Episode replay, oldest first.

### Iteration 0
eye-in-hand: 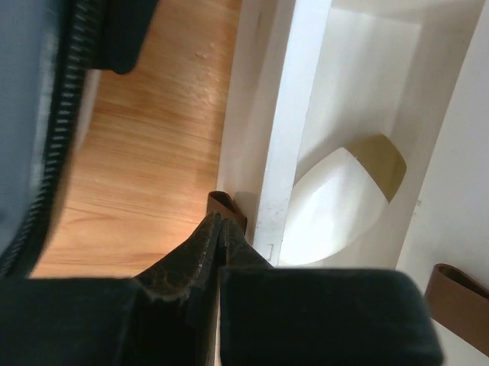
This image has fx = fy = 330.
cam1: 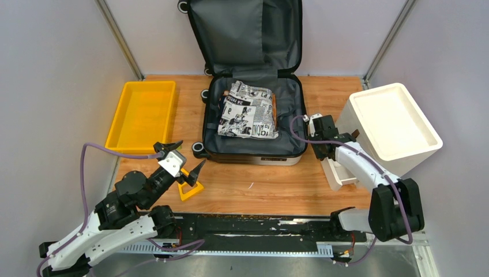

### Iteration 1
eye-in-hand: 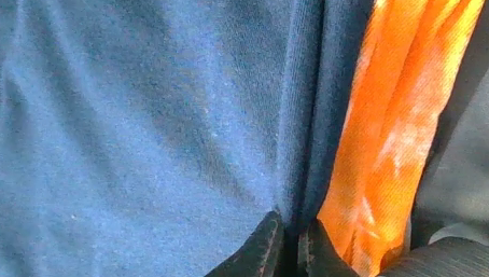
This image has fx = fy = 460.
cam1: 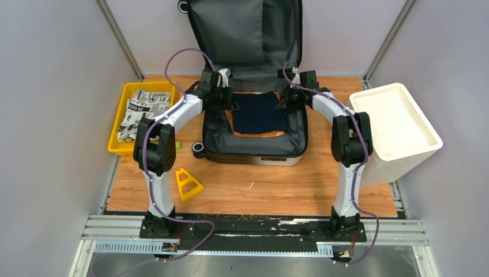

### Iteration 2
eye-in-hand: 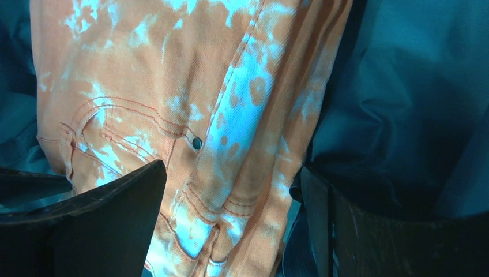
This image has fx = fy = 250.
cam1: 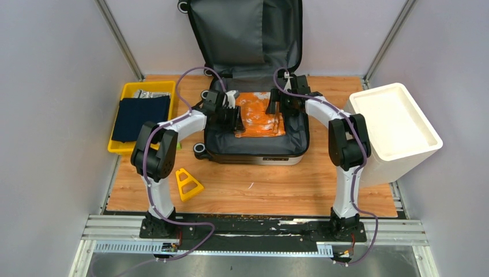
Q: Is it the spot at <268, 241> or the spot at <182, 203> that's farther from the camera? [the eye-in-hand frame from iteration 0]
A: the spot at <182, 203>
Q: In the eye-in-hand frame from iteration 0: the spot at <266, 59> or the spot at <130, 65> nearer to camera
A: the spot at <130, 65>
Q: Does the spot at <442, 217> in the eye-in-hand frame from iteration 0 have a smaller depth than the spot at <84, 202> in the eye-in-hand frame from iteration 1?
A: yes
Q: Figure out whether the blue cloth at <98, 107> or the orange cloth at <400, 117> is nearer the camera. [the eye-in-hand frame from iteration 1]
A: the orange cloth
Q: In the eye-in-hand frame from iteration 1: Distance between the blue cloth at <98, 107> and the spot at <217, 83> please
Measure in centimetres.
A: approx. 6 cm
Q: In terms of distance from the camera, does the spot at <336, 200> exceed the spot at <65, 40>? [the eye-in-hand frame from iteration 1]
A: no
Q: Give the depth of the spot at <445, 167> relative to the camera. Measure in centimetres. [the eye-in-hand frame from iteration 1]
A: approx. 14 cm
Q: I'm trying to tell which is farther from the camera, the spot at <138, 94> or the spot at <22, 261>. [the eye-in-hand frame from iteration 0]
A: the spot at <138, 94>
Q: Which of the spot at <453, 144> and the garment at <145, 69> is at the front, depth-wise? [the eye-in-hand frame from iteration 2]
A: the spot at <453, 144>
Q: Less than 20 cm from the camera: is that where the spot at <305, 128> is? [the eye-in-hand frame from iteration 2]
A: yes
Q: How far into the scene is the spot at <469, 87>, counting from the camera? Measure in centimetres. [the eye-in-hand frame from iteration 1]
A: approx. 14 cm
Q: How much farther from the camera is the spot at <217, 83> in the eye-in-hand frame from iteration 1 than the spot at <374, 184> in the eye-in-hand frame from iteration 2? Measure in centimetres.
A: 4 cm
